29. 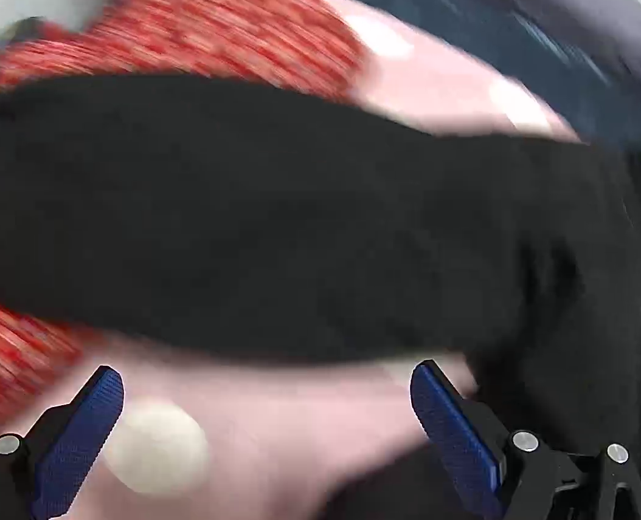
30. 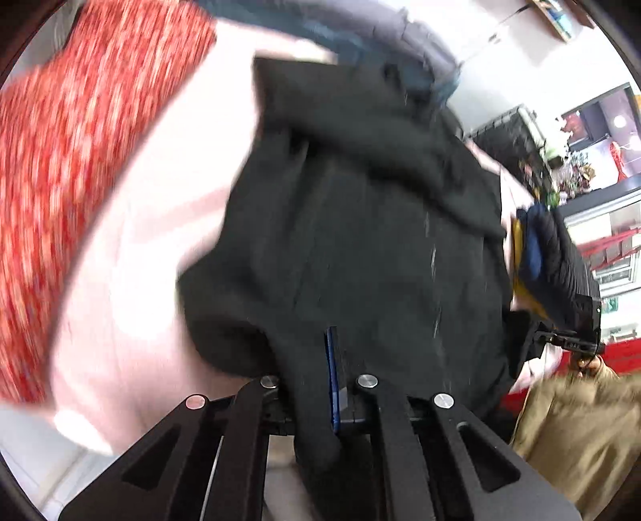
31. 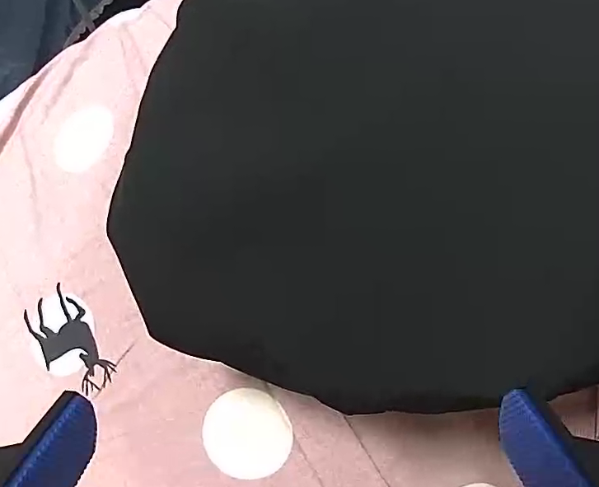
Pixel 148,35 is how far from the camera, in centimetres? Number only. 42
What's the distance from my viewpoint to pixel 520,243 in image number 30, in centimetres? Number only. 49
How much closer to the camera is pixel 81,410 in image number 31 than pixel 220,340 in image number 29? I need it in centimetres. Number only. 10
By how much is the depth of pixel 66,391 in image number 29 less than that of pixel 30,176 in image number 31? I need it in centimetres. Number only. 16
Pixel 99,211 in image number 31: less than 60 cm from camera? Yes.
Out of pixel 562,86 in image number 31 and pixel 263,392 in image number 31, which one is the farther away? pixel 263,392 in image number 31
